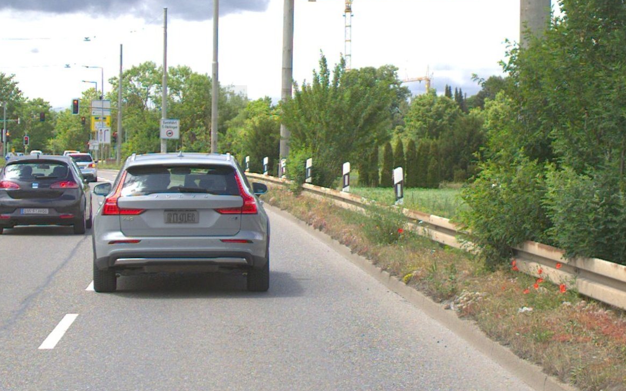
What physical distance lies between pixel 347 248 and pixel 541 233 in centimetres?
1160

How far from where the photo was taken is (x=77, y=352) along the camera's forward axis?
548 inches

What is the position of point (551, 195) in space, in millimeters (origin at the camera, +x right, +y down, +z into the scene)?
(2126, 0, 16613)

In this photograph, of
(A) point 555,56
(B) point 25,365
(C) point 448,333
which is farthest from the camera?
(A) point 555,56

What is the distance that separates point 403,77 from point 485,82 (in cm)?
2663

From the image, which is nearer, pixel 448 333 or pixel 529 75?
pixel 448 333

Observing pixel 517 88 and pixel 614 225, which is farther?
pixel 517 88

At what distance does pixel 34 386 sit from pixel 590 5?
5.06m

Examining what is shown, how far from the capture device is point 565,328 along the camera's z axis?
13.5 metres

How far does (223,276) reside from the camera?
18449mm

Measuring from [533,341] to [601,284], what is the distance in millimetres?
1687

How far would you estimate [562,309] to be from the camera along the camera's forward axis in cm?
1455

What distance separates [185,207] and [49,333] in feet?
10.2

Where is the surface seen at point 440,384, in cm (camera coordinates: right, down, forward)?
(83, 123, 1220)

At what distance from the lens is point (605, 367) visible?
11.1 metres

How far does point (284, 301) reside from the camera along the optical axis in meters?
18.7

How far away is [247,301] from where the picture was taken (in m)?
18.6

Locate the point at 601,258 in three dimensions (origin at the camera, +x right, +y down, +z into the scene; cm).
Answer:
(217, 47, 1408)

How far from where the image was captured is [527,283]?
16720 mm

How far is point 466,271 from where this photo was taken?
18.9 meters

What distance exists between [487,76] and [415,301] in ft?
8.82

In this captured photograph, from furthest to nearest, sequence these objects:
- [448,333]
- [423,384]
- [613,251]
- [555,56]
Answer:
1. [555,56]
2. [448,333]
3. [613,251]
4. [423,384]
